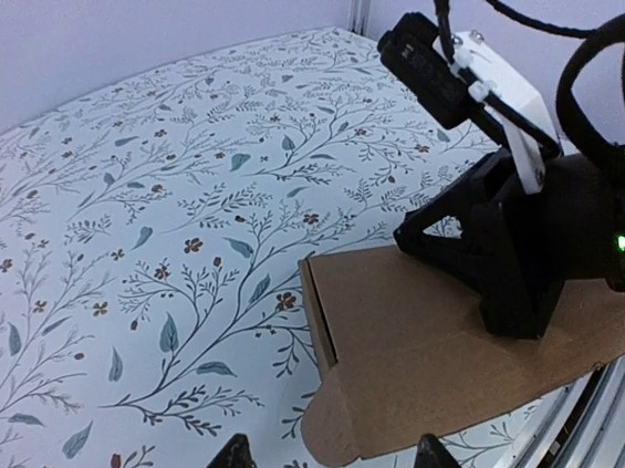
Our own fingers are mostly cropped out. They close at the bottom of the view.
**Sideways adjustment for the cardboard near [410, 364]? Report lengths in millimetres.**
right 33 millimetres

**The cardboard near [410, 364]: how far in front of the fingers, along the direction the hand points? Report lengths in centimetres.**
6.0 centimetres

